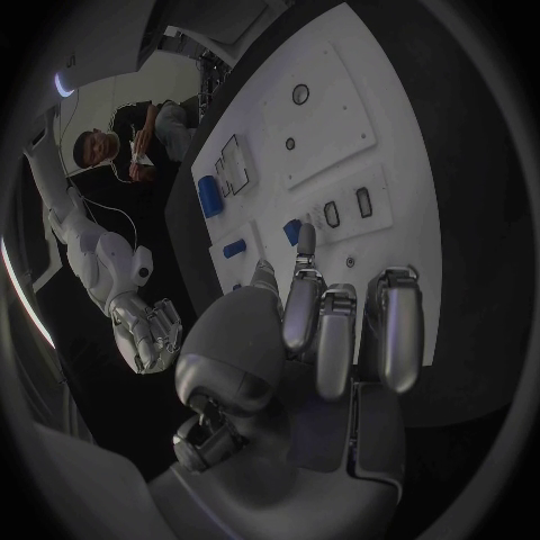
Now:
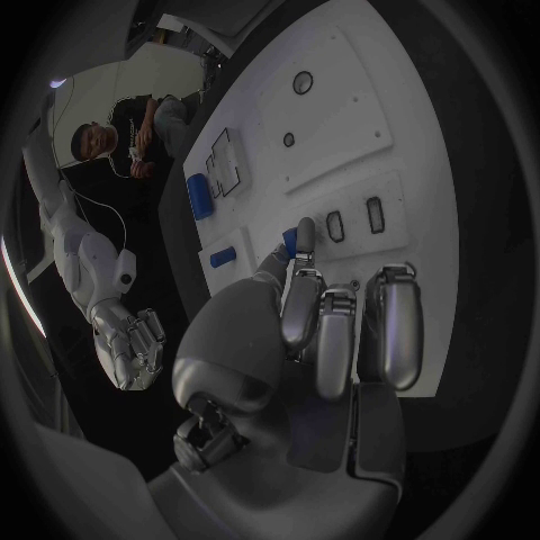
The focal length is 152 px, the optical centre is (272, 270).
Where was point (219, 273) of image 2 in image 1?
[230, 265]
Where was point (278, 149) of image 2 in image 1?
[281, 151]
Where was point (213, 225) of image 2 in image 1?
[223, 221]
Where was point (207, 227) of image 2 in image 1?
[217, 224]
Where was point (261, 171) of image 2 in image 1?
[267, 171]
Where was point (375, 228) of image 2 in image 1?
[364, 213]
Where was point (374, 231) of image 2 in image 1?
[363, 215]
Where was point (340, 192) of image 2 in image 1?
[334, 186]
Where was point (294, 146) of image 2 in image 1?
[294, 149]
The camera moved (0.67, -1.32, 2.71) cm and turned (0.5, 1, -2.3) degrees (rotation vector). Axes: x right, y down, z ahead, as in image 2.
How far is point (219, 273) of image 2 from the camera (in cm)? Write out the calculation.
Same point in image 1: (230, 265)
Lens distortion: small
Without the rotation = (230, 265) rotated by (-0.5, -1, 2.3) degrees = (227, 265)
Disparity in x = 227 - 219 = 8 px, too small to triangulate
Depth by eye: about 25.7 cm
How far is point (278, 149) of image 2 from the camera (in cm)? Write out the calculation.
Same point in image 1: (281, 151)
Lens distortion: too large to triangulate
Depth by eye: about 14.1 cm
